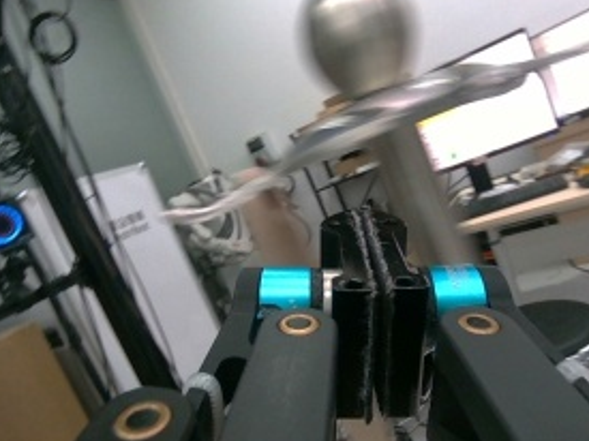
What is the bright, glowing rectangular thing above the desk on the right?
It's a computer monitor that's switched on.
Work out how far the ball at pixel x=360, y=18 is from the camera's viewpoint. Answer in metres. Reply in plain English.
Maybe 0.13 meters.
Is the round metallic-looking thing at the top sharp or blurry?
Blurry
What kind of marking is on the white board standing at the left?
Dark printed characters
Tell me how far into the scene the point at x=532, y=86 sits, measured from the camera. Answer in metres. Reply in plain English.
About 1.53 meters from the camera.
